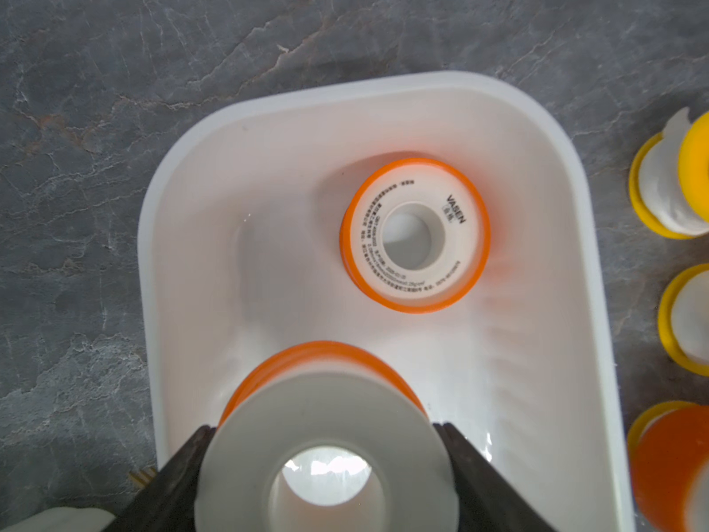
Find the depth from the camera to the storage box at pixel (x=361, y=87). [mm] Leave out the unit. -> 111
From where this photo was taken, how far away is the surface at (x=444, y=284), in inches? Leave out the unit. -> 5.9
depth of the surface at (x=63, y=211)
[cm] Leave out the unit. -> 16.3
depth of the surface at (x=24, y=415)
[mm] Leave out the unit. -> 158
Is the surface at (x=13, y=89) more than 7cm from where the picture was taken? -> yes
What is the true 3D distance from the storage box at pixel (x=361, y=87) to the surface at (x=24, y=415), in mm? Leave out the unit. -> 253
